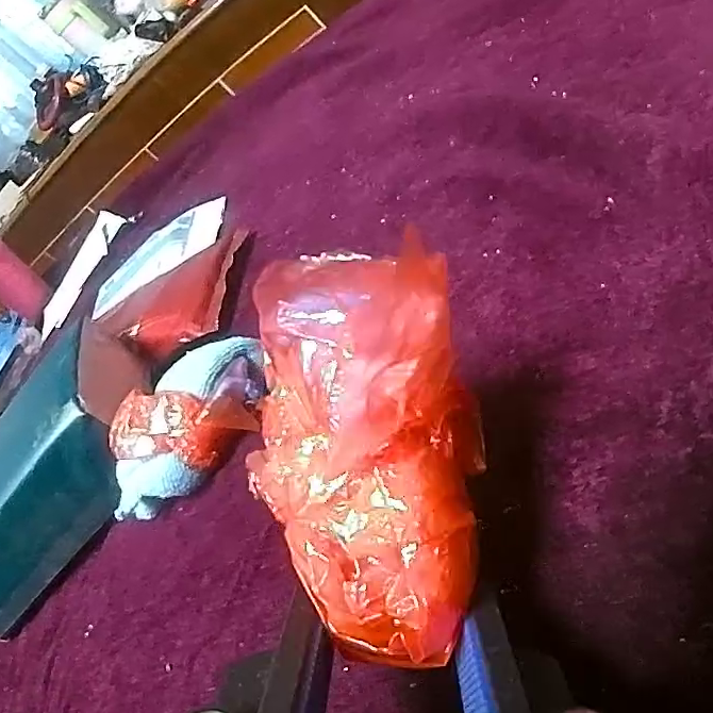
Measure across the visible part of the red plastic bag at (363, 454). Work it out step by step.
True size ≈ 6.3 cm
Endpoints: (356, 653), (371, 257)
Apparent size = √((371 - 356)² + (653 - 257)²) = 396 px
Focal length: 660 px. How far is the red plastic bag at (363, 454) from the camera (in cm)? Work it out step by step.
Depth = focal length × true size / apparent size = 660 × 6.3 / 396 = 10.5 cm
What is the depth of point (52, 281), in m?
0.633
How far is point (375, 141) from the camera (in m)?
0.311
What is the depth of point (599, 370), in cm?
15.0
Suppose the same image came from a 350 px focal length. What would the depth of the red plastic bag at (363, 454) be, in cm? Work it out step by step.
Depth = focal length × true size / apparent size = 350 × 6.3 / 396 = 5.6 cm
